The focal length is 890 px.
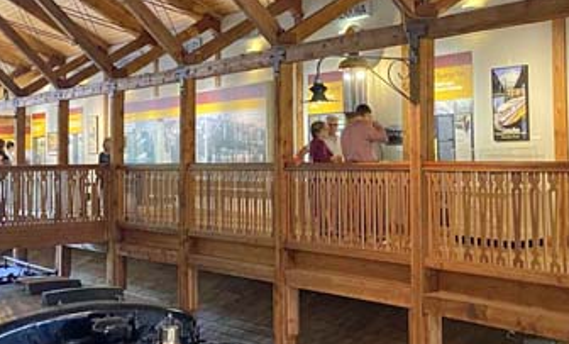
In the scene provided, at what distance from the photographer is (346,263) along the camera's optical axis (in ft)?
31.4

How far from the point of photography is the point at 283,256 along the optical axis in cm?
1023

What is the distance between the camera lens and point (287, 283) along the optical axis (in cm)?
1020

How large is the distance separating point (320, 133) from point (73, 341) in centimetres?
496

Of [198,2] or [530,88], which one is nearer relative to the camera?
[530,88]

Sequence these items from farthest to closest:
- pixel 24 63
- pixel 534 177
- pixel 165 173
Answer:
pixel 24 63 → pixel 165 173 → pixel 534 177

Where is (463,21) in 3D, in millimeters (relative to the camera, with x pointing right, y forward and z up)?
(1640, 8170, 1374)

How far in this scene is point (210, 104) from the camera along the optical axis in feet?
49.2

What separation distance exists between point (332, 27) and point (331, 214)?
11.6 ft

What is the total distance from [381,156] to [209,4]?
155 inches

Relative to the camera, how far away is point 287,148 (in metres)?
10.7

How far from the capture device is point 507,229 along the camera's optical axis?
7574 millimetres

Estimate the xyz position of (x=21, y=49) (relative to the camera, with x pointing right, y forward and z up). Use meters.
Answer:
(-4.60, 15.75, 2.11)

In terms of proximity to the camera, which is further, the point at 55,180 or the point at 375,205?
the point at 55,180

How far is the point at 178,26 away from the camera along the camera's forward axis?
1505cm

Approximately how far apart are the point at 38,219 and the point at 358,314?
5142 mm

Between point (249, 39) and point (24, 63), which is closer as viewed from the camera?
point (249, 39)

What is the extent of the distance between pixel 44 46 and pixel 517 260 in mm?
13104

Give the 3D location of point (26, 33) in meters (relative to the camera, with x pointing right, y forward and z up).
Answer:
(-5.19, 18.14, 2.77)

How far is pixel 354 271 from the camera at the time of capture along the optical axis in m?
9.45

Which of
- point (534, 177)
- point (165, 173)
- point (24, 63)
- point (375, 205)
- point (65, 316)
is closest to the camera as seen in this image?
point (65, 316)

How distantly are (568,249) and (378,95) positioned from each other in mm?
4240

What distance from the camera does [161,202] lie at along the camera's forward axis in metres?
12.9
